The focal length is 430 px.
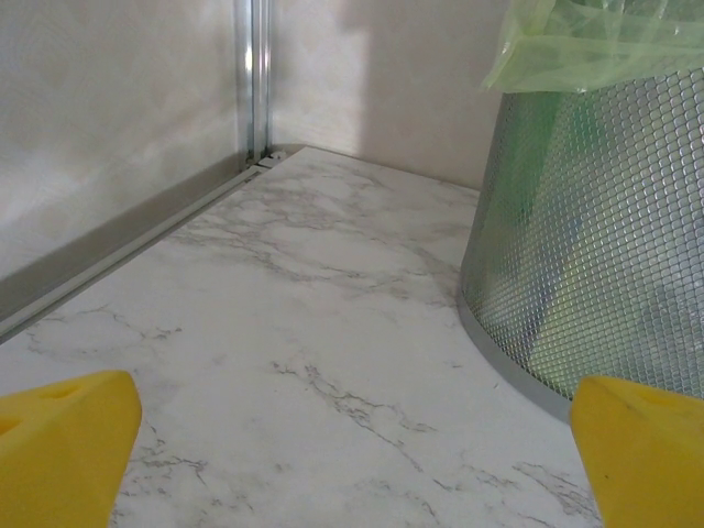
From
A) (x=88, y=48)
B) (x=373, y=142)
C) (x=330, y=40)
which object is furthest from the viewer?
(x=373, y=142)

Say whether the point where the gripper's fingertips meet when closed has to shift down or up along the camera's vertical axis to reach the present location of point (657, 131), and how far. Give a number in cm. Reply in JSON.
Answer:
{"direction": "up", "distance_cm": 7.7}

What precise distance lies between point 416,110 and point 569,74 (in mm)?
324

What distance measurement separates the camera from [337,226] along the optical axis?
38.8cm

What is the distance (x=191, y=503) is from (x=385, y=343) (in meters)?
0.14

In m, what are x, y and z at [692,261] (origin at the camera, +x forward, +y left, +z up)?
(0.164, -0.131, 0.000)

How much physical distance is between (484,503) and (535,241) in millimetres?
127

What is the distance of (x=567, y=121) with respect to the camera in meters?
0.18

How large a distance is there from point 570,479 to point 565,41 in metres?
0.20

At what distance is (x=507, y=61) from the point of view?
0.20 meters

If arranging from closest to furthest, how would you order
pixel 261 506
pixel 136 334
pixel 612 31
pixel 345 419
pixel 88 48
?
pixel 612 31 → pixel 261 506 → pixel 345 419 → pixel 136 334 → pixel 88 48

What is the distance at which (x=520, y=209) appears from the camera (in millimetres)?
222

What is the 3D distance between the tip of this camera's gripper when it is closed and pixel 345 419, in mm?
140

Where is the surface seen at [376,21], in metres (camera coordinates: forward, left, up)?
(0.445, -0.027, 0.250)

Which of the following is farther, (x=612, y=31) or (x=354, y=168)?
(x=354, y=168)

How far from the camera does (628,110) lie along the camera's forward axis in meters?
0.16

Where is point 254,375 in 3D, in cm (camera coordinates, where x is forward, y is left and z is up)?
(24.1, 5.4, -6.4)

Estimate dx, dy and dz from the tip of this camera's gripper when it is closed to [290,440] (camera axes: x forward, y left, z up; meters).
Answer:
(0.116, 0.030, -0.058)

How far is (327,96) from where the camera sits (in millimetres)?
506

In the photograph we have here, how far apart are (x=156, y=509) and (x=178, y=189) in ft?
1.16

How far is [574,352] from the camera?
0.706 ft

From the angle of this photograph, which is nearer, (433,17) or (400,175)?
(433,17)

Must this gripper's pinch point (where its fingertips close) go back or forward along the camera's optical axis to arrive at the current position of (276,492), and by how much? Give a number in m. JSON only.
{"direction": "forward", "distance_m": 0.095}

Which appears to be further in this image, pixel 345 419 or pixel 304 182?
pixel 304 182

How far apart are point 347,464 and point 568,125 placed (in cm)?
18.2

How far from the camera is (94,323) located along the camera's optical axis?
10.22 inches

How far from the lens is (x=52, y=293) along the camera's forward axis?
294 mm
